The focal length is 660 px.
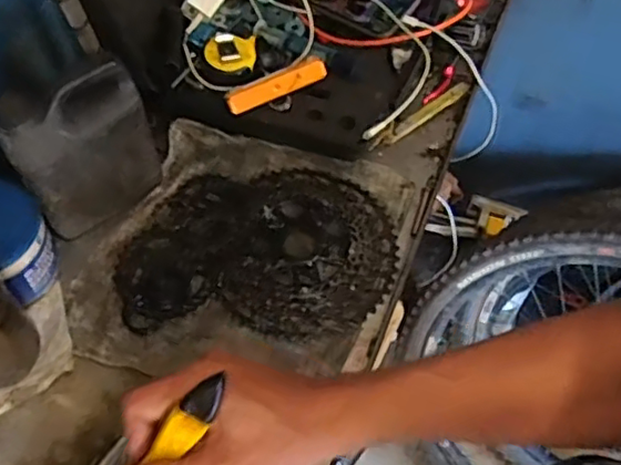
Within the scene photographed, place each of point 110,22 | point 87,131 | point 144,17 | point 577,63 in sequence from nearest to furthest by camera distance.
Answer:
point 87,131, point 110,22, point 144,17, point 577,63

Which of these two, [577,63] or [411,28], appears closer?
[411,28]

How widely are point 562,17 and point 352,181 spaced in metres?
0.434

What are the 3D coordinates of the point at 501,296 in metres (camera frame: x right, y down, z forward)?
(0.342, 0.113, 1.209)

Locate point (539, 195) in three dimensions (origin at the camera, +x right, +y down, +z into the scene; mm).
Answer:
(422, -70, 1236)

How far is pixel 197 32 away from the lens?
2.485 ft

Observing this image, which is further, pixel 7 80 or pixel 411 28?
pixel 411 28

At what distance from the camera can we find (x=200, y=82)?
2.366 feet

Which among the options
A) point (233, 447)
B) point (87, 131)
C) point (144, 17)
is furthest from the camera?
point (144, 17)

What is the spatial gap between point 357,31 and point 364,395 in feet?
1.523

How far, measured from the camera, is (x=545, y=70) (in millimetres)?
1003

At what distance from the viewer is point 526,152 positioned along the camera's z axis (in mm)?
1148

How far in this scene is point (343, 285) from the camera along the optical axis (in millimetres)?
648

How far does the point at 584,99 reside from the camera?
3.340ft

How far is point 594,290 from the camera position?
1.139 metres

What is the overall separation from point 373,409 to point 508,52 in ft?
2.480

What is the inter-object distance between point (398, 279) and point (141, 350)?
260 millimetres

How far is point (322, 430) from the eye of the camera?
0.389 metres

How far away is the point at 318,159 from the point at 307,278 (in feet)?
0.483

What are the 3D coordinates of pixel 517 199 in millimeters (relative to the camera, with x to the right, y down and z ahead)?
(391, -63, 1267)

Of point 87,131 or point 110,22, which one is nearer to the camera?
point 87,131

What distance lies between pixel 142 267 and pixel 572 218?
0.697 m

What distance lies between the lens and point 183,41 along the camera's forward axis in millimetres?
740
